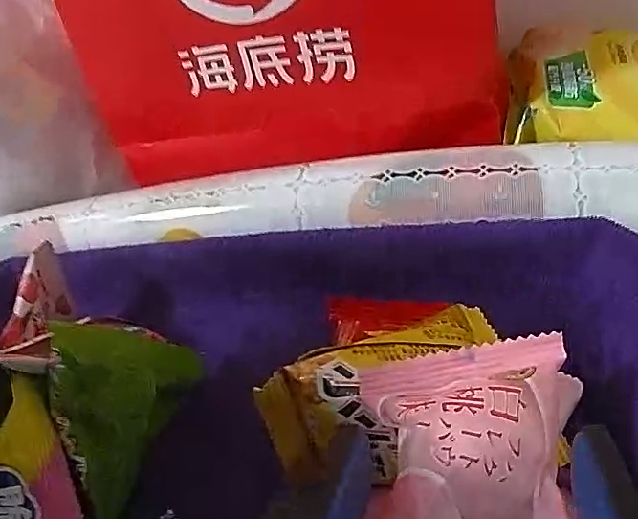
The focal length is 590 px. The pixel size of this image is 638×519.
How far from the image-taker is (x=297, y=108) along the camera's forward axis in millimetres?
291

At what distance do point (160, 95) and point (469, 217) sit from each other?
0.182 m

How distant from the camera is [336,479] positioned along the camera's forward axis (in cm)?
10.0

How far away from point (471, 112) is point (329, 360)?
0.163 meters

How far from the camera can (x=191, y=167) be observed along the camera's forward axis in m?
0.336

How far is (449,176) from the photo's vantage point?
0.808 ft

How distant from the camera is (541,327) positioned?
0.719ft

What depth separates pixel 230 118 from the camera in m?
0.307

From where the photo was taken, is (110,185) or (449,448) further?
(110,185)

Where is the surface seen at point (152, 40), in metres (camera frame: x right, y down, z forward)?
(-0.091, -0.111, 0.284)

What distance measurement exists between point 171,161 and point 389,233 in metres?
0.155

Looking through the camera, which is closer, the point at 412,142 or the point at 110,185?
the point at 412,142

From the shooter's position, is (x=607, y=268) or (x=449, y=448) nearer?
(x=449, y=448)

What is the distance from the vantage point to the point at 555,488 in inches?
4.73

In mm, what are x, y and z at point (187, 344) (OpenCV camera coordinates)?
(-63, 38, 272)

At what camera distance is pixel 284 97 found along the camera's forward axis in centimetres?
28.8

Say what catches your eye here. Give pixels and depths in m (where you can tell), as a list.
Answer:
- red packet (376,316)
- pink snack packet (472,469): 0.125 m
- yellow packet (328,402): 0.152 m
- yellow chip bag (634,86): 0.269 m

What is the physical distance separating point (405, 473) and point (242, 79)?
0.720 feet
